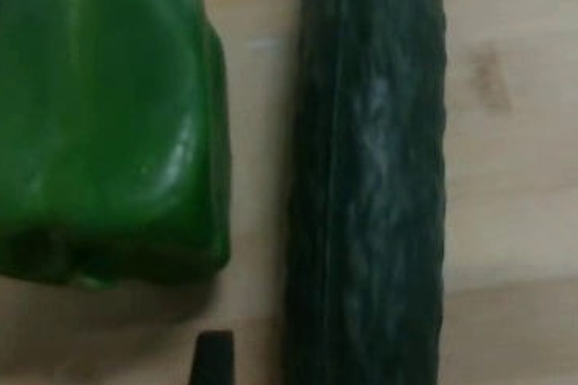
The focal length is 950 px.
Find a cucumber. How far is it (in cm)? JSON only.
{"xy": [368, 190], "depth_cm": 23.0}
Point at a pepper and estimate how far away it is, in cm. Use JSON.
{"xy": [90, 119], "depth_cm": 21.0}
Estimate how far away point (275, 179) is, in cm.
26.4
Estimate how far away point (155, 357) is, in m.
0.254
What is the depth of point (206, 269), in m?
0.234
